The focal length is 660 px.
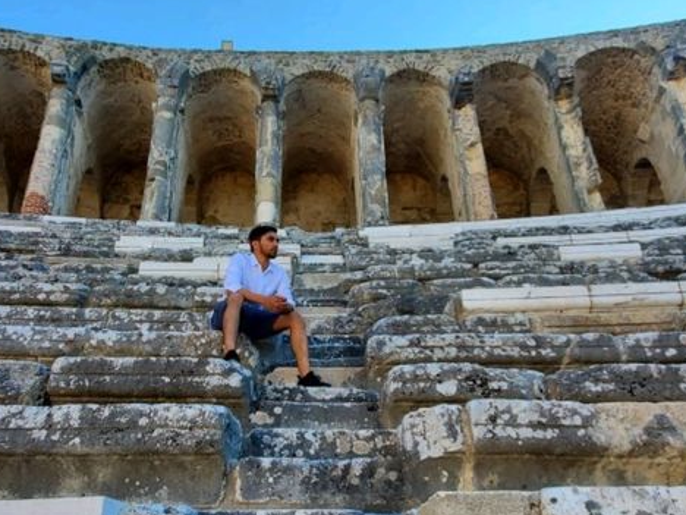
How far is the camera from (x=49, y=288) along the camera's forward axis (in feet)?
14.8

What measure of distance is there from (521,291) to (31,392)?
2.92 m

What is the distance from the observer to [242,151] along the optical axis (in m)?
18.6

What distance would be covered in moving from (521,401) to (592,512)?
26.4 inches

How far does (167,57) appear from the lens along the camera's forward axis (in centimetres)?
1557

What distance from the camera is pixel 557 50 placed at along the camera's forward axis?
15.5 meters

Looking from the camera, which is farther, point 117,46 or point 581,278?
point 117,46

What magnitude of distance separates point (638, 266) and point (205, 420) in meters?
4.05

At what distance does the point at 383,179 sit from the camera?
563 inches

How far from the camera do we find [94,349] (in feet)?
11.0

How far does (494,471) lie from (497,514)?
0.55m

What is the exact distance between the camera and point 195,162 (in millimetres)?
17823

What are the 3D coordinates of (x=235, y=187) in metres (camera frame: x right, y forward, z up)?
(-3.18, 19.38, 2.07)

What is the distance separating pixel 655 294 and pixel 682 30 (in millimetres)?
13088

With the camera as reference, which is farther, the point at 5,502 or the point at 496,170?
the point at 496,170

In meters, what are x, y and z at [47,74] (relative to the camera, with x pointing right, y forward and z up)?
(-6.68, 14.85, 4.15)

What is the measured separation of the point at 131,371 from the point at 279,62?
14.2m

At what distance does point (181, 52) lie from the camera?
15674 millimetres

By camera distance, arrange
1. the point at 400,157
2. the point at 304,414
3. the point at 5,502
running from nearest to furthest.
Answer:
the point at 5,502, the point at 304,414, the point at 400,157

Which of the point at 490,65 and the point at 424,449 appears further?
the point at 490,65

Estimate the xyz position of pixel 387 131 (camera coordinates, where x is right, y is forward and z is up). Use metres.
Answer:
(1.20, 17.80, 3.39)

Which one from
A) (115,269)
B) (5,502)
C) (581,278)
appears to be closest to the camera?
(5,502)

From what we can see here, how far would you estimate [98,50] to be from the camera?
1516 centimetres
